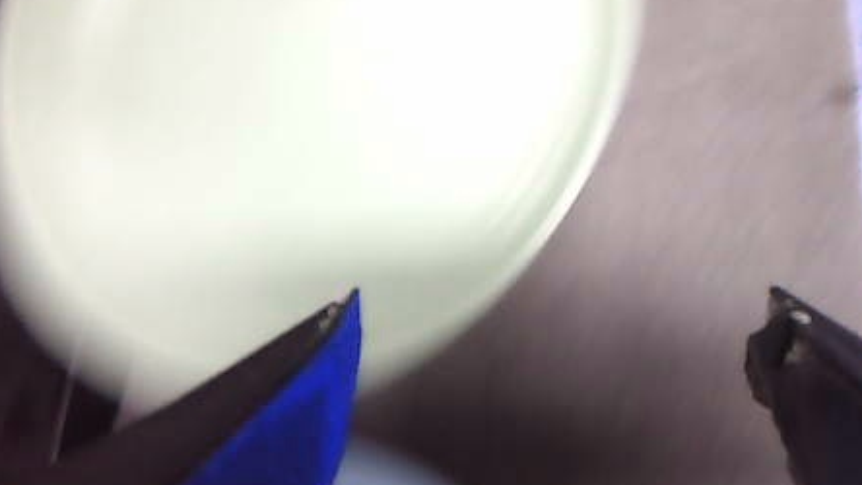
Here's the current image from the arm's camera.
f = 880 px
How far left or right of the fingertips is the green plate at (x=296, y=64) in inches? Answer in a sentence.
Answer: The left/right displacement of the green plate at (x=296, y=64) relative to the tool tip is 3.1 inches to the left.
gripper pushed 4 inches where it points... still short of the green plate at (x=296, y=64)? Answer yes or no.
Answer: Yes
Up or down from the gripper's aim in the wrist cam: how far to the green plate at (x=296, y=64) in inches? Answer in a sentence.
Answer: From the hand camera's perspective, the green plate at (x=296, y=64) is offset from the gripper centerline by 0.1 inches up.
